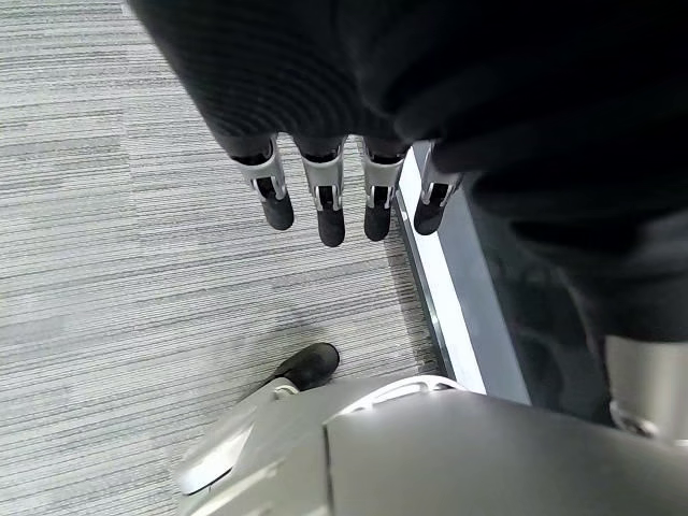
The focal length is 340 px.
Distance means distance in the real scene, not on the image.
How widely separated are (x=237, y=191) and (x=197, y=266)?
0.473 feet

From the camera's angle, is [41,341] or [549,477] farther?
[41,341]

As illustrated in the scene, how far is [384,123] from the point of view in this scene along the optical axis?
77mm

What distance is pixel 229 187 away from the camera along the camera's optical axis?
581 millimetres

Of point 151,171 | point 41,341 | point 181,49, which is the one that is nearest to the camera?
point 181,49

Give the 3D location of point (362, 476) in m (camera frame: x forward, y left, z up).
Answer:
(0.083, -0.003, -0.049)

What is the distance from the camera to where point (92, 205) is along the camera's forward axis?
1.738 feet

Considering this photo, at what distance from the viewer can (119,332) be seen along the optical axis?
0.503 metres

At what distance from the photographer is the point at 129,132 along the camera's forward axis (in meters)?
0.565

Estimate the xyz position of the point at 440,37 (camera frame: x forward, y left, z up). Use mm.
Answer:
(47, -12, 34)

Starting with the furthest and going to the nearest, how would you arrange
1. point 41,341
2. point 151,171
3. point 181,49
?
1. point 151,171
2. point 41,341
3. point 181,49

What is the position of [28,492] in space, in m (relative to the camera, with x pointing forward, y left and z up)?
(0.449, 0.440, -0.294)

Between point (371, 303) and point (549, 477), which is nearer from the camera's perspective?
point (549, 477)

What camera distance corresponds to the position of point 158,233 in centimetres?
54.1

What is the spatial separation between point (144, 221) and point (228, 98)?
1.853 feet

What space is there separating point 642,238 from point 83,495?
657 mm

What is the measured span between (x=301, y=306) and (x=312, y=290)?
0.033 meters

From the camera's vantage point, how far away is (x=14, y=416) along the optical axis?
0.461m

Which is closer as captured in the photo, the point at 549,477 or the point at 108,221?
the point at 549,477

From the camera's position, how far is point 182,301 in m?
0.527

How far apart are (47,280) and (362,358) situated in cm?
49.0

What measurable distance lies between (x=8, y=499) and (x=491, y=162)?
70.1 centimetres

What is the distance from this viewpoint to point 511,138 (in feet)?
0.186
